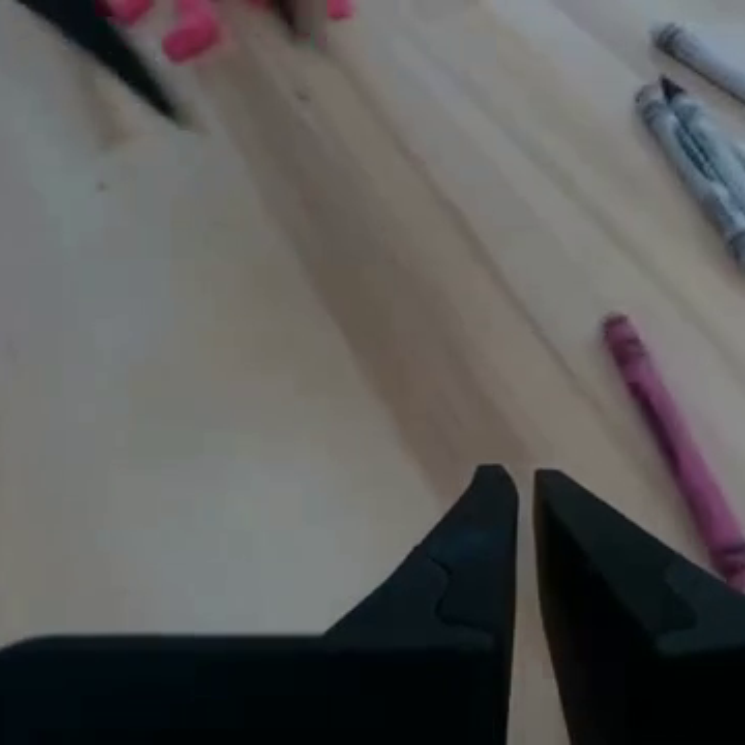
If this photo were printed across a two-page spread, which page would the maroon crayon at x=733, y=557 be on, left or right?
Right.
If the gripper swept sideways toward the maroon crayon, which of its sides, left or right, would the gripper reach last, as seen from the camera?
Right.
